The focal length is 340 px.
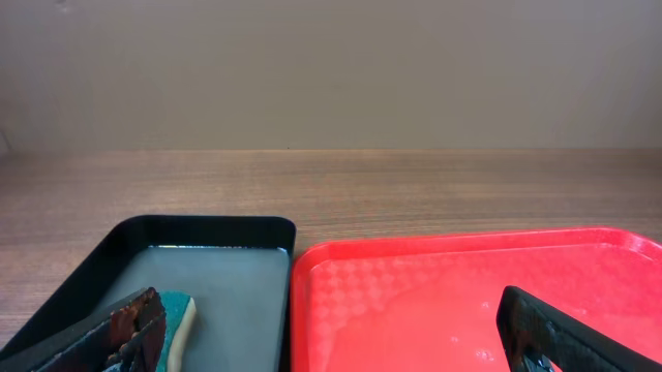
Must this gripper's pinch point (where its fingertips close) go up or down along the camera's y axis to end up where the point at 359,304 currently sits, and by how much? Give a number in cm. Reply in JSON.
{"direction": "down", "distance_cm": 7.3}

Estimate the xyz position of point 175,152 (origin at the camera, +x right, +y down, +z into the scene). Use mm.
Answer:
(-279, -62, 597)

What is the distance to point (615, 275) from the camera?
344 millimetres

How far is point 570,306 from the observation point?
30.8 centimetres

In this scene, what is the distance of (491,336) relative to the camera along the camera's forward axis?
27.9 centimetres

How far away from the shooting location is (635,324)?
29.1cm

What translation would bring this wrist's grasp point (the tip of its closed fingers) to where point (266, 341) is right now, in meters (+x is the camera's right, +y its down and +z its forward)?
(-0.052, 0.092, 0.176)

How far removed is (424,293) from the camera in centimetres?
31.8

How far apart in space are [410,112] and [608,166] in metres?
0.36

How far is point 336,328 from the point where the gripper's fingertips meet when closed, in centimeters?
20.7

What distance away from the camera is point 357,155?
1.957 feet

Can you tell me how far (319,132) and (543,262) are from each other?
0.40 meters

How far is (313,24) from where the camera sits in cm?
51.6

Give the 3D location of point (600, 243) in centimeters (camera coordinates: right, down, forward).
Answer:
(31.3, 6.6, 38.7)

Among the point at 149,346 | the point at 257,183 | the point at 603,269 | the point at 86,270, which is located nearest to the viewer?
the point at 149,346

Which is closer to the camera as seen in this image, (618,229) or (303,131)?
(618,229)

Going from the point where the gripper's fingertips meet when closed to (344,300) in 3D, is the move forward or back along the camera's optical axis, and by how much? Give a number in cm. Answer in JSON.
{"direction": "forward", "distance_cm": 21.5}

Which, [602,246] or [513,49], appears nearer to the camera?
[602,246]

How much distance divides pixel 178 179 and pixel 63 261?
19.1 cm

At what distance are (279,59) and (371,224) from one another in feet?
1.02

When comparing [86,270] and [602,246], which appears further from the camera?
[602,246]

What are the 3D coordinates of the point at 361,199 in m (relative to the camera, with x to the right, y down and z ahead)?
(0.041, 0.018, 0.468)

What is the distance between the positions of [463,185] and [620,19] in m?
0.38

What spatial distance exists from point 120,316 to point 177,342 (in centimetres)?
20.5

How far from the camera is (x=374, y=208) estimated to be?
1.477ft

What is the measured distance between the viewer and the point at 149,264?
1.129 ft

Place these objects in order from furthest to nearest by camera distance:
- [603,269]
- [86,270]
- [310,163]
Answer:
[310,163]
[603,269]
[86,270]
